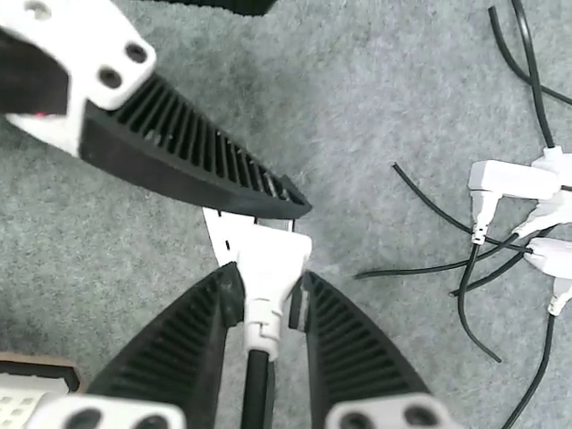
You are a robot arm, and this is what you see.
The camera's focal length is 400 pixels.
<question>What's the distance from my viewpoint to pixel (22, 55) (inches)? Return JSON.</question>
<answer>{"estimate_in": 3.5}</answer>
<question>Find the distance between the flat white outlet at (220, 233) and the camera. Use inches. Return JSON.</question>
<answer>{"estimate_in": 9.6}</answer>
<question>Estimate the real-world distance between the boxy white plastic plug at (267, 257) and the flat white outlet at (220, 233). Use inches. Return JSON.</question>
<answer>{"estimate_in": 4.9}</answer>
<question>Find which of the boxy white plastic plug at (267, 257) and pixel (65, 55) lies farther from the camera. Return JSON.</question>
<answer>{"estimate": "boxy white plastic plug at (267, 257)"}</answer>
